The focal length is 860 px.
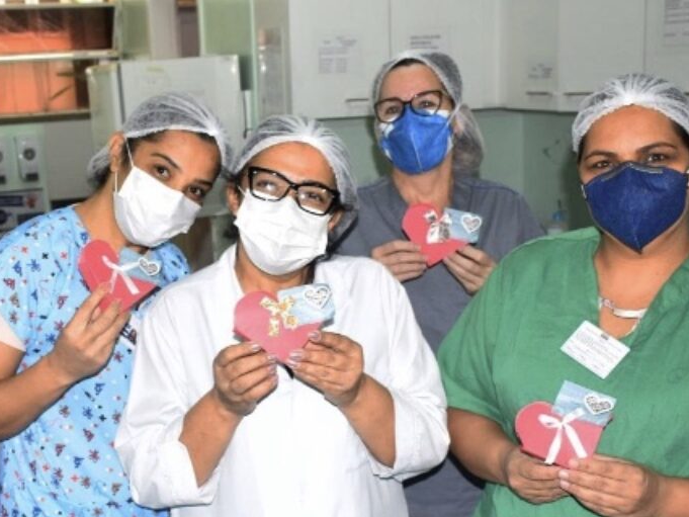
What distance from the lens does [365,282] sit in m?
1.66

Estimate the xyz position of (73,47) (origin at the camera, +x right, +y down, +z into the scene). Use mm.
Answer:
(-2109, -1652, 6547)

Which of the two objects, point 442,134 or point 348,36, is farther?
point 348,36

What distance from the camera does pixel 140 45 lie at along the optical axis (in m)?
5.73

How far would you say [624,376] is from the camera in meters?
1.50

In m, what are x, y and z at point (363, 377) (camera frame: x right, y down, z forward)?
(0.03, 0.20, 1.50)

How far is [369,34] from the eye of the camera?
3728 mm

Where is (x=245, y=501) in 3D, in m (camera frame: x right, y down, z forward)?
(-0.17, 0.42, 1.49)

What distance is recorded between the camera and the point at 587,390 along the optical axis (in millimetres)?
1493

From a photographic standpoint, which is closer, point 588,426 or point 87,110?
point 588,426

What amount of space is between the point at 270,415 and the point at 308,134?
526 mm

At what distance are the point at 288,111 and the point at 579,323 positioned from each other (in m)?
2.35

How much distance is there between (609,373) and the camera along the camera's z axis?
151cm

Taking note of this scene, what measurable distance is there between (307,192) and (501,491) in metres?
0.65

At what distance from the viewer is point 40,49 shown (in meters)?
6.44

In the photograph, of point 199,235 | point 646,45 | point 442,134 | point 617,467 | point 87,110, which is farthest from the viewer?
point 87,110

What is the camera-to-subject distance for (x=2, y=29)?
6.31 m

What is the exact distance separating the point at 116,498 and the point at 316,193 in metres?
0.68

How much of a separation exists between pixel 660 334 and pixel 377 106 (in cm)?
107

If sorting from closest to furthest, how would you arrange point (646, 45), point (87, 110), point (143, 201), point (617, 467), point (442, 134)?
point (617, 467)
point (143, 201)
point (442, 134)
point (646, 45)
point (87, 110)

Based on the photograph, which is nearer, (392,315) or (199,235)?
(392,315)

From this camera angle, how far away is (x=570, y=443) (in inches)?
56.4

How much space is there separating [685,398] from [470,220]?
78 cm
